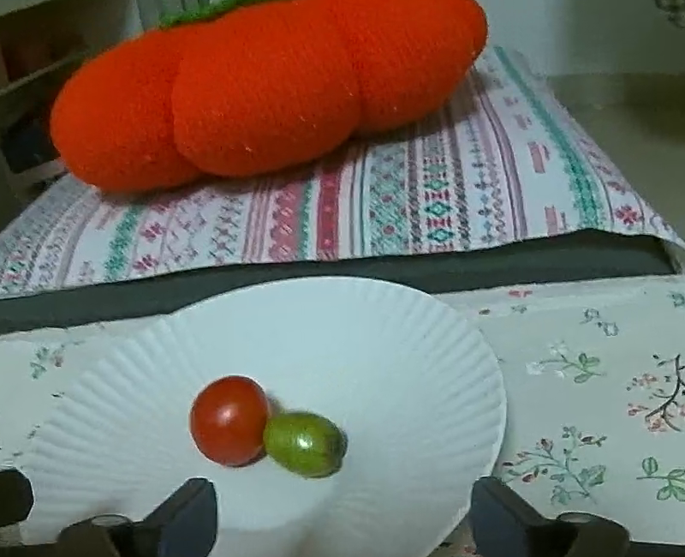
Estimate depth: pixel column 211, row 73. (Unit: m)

0.384

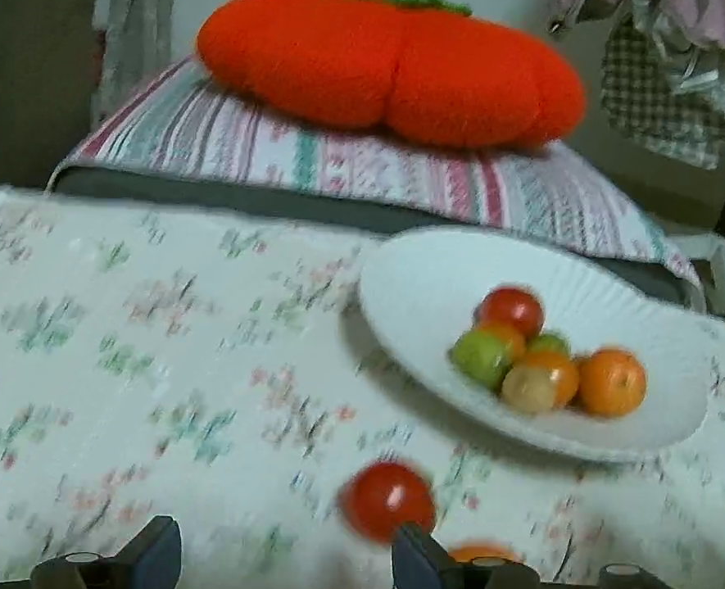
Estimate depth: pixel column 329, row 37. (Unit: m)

0.444

